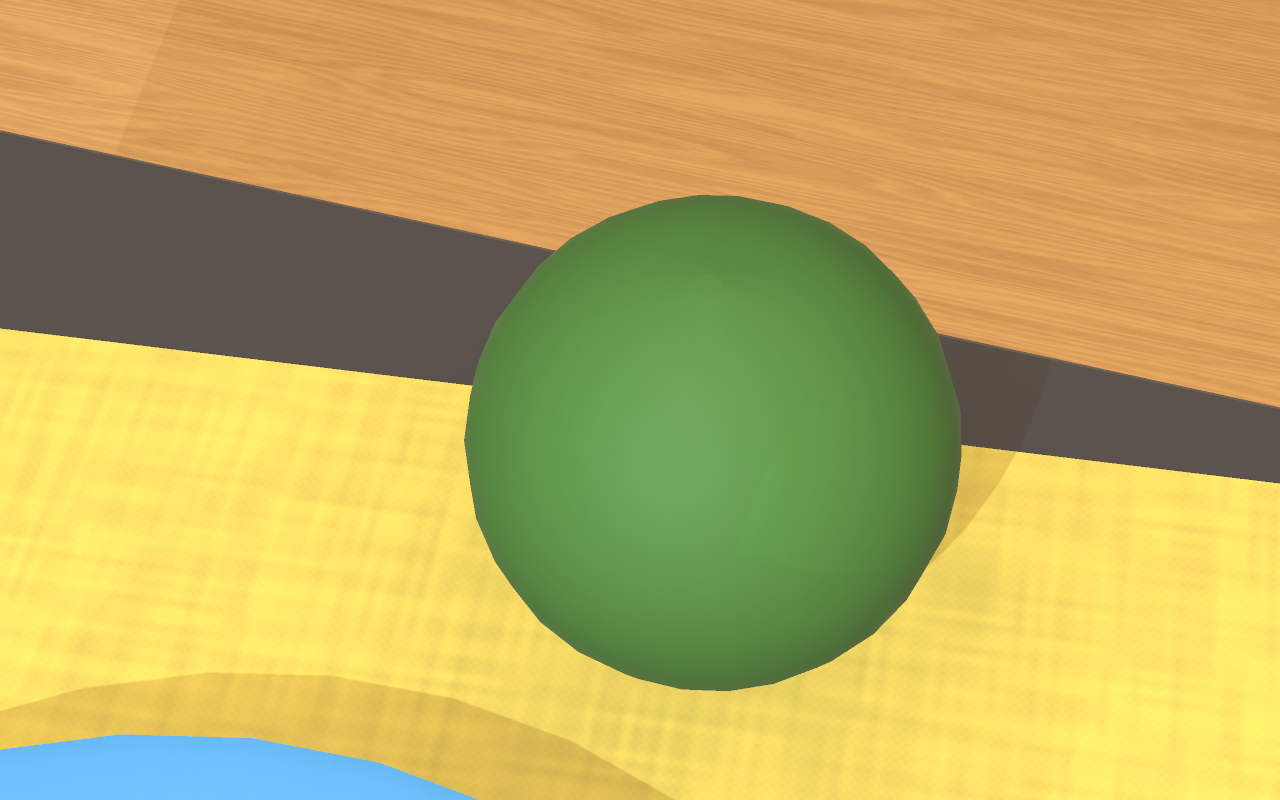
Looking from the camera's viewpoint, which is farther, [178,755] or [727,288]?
[178,755]

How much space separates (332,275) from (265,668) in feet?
0.241

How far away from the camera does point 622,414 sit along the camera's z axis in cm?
29.0

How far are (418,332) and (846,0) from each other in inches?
54.24

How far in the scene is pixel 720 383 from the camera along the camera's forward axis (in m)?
0.289

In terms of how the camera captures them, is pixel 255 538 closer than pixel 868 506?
No

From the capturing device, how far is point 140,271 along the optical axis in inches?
15.27

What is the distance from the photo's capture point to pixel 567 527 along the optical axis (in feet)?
0.971

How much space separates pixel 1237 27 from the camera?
1.683 m

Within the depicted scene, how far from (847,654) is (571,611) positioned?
5.3 centimetres

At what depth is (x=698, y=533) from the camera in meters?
0.290

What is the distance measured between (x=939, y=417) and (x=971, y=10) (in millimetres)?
1441

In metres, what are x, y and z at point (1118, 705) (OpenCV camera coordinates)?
(0.067, 0.043, 0.333)

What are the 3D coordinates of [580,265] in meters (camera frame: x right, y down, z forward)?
(-0.008, -0.017, 0.305)

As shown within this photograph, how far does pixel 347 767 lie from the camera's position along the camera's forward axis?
31.3cm

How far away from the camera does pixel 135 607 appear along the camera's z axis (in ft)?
1.145

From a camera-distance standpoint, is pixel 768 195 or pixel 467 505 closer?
pixel 467 505
